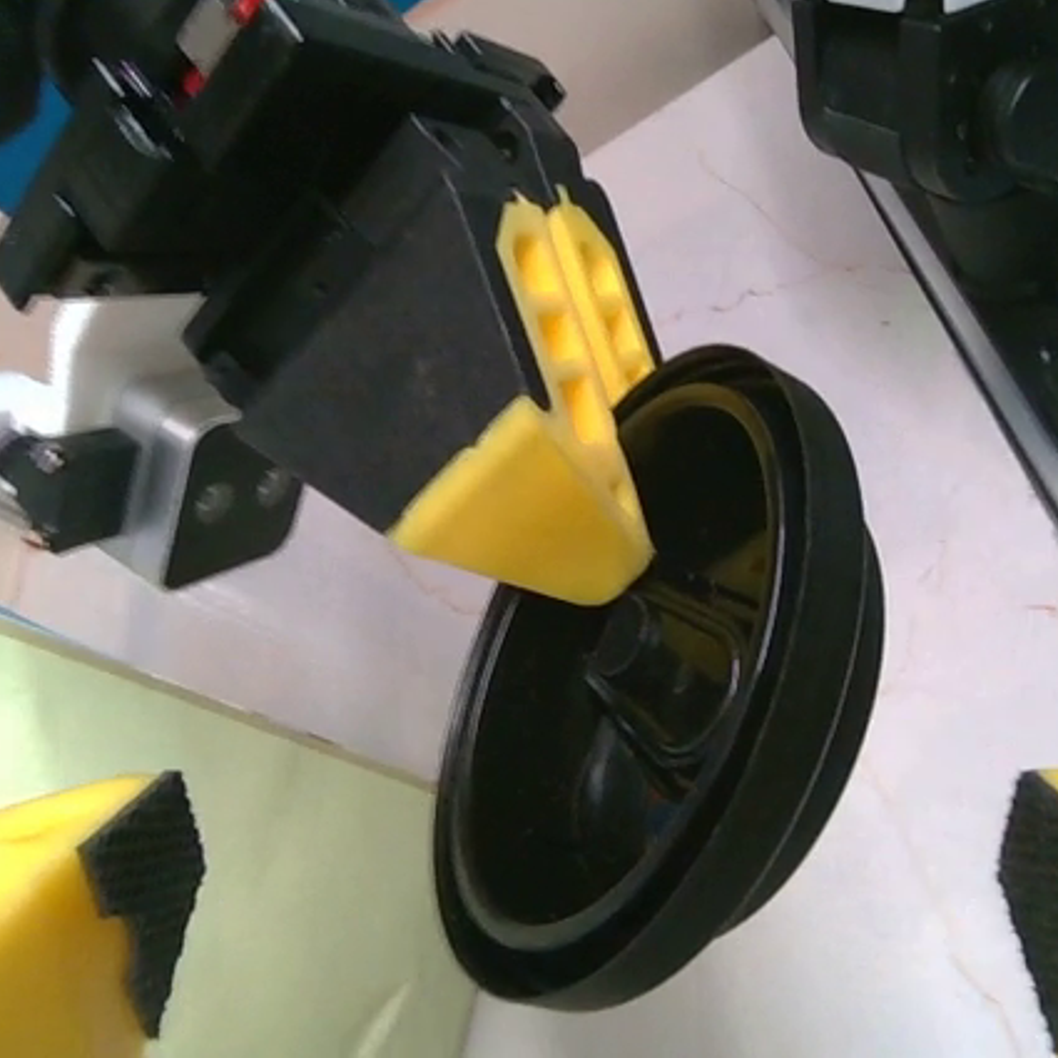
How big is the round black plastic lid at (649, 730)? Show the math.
Physical span ~ 8.1 cm
Endpoints: (515, 999), (818, 393)
Apparent span = sqrt((818 - 515)**2 + (999 - 393)**2) = 678 px
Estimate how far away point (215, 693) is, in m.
0.572
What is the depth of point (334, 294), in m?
0.157
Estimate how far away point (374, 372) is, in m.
0.151
